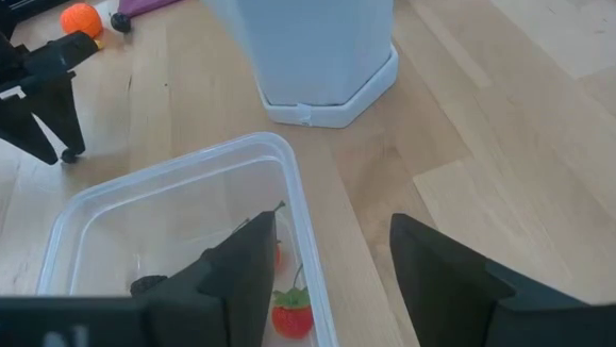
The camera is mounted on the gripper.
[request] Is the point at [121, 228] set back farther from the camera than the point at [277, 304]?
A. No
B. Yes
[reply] B.
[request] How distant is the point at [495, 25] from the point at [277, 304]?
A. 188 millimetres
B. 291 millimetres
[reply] B.
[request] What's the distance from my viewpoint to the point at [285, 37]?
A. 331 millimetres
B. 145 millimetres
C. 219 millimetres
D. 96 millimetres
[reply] C.
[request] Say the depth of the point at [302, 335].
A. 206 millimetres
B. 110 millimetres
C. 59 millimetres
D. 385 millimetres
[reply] A.
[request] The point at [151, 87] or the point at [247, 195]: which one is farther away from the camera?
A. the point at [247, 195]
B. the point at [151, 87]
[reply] B.
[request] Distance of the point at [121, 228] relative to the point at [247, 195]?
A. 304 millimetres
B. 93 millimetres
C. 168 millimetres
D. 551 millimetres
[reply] B.
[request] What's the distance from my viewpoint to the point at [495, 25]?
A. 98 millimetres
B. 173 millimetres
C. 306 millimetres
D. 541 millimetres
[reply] C.
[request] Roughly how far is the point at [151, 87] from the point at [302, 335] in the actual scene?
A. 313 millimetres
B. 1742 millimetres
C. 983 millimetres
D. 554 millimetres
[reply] A.
